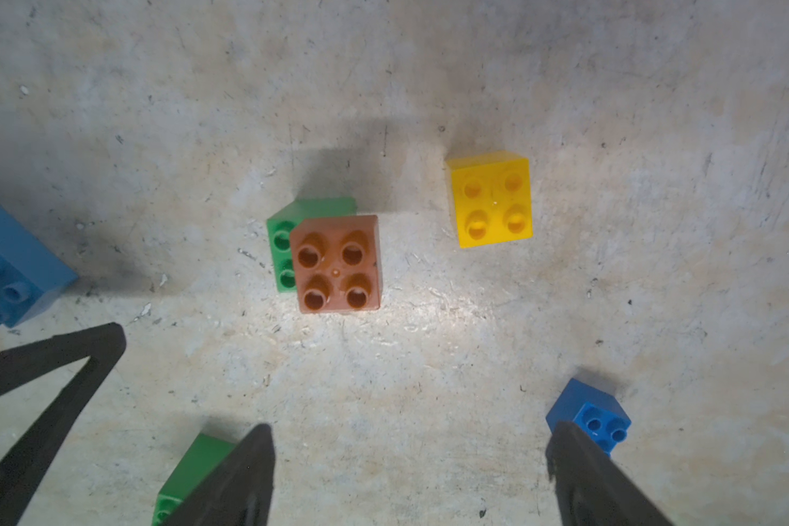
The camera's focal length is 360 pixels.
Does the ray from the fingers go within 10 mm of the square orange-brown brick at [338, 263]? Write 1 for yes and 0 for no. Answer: 0
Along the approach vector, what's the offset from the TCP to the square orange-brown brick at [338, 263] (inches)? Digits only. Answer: 2
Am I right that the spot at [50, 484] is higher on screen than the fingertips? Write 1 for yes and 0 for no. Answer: 0
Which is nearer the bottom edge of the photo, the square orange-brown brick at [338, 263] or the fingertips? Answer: the fingertips
